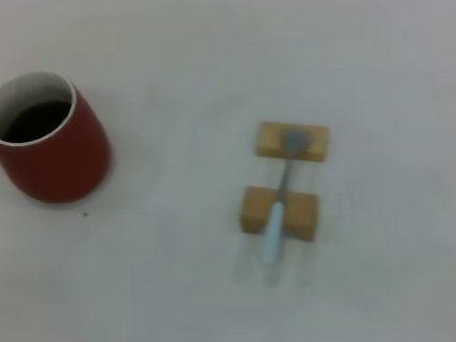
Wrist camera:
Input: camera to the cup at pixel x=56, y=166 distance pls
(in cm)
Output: 53.7
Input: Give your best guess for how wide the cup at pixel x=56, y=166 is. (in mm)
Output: 113
